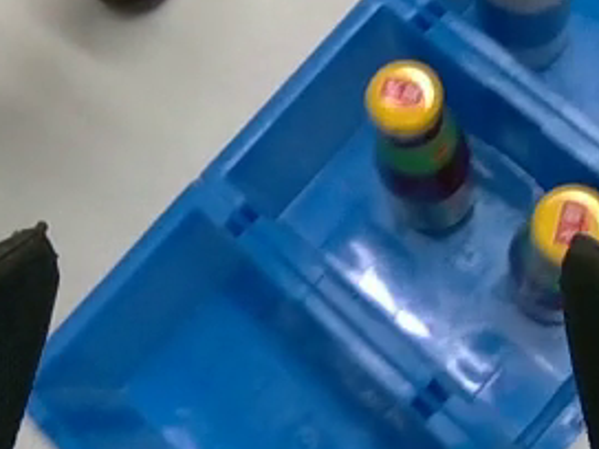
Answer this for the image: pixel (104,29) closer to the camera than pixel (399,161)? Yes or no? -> no
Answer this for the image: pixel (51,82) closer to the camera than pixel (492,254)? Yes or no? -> no
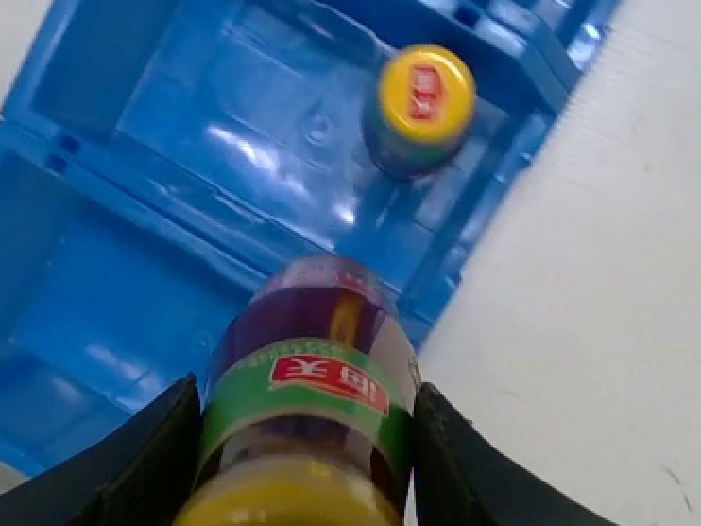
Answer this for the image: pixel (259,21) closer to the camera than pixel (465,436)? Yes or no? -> no
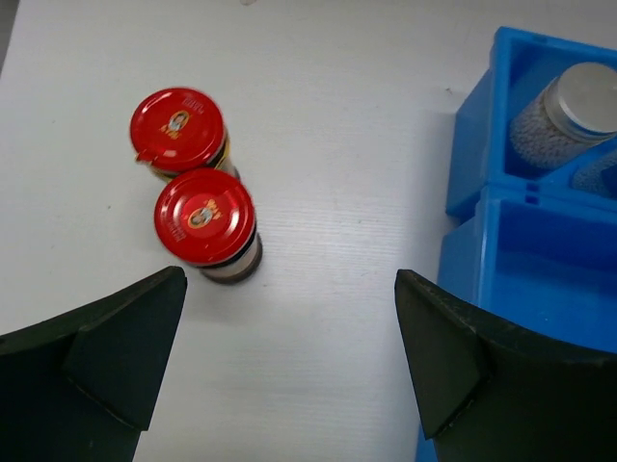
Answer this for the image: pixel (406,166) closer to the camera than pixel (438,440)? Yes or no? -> no
